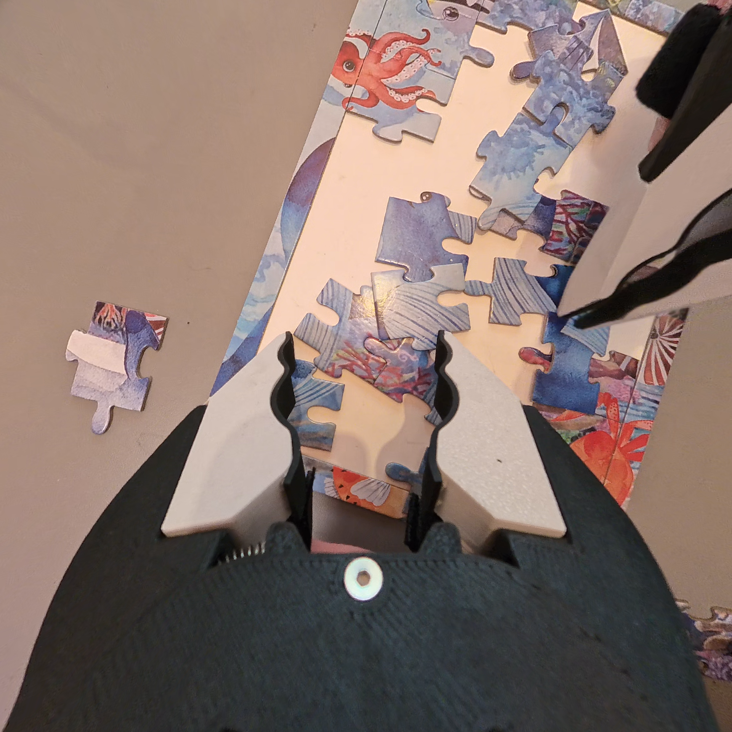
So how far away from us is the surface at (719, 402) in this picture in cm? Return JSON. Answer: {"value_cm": 16.1}
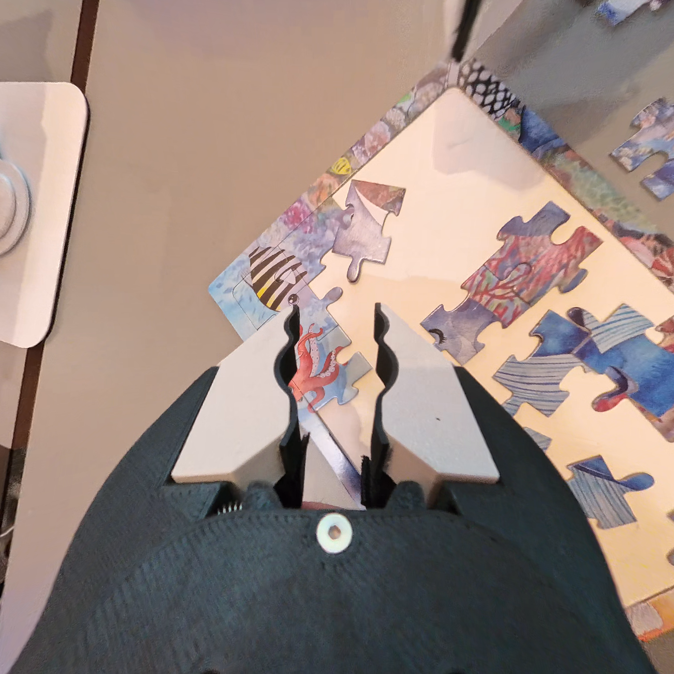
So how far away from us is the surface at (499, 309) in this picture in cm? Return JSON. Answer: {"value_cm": 15.7}
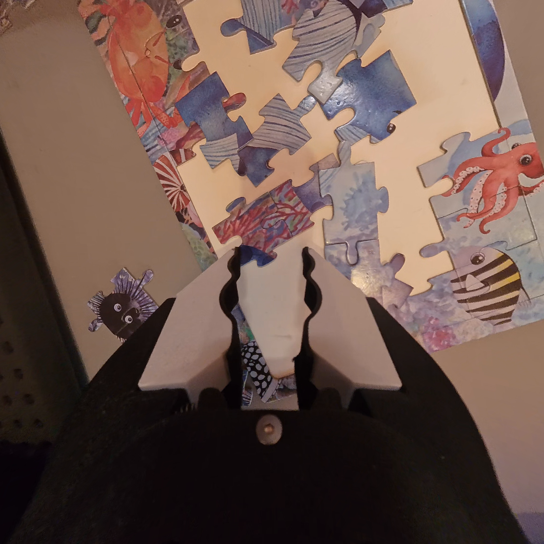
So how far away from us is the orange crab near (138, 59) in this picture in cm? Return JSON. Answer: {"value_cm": 15.0}
